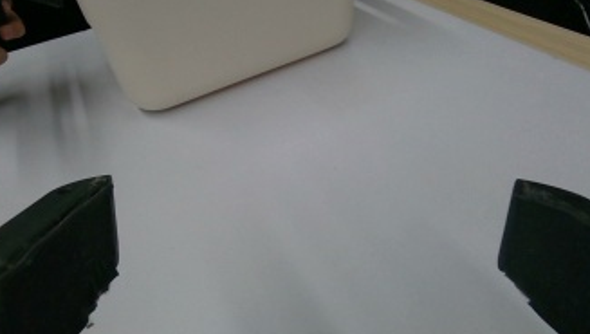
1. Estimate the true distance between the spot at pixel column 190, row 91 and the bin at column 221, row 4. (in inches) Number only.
3.2
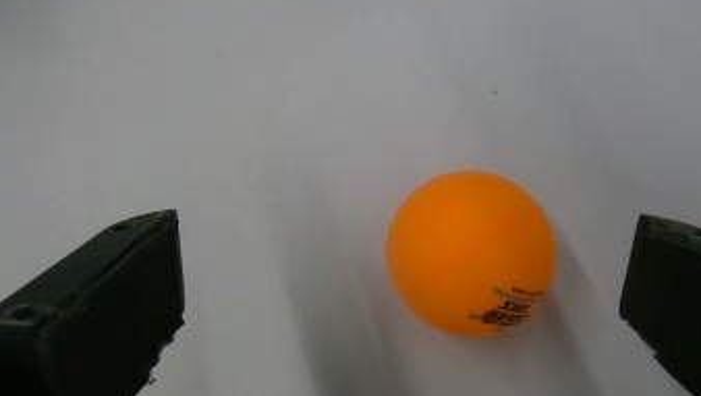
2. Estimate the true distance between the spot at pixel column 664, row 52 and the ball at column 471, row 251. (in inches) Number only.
4.4
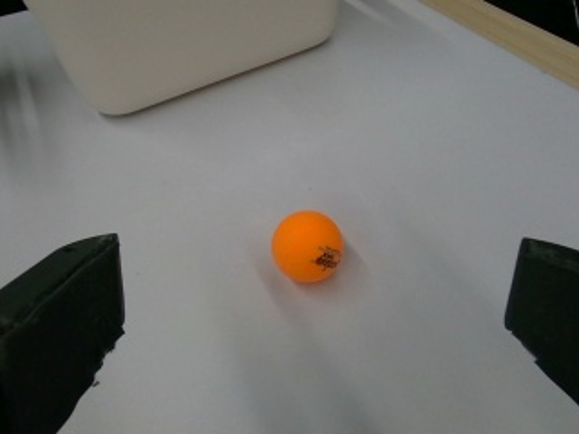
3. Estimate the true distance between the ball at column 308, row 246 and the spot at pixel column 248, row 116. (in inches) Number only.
6.3
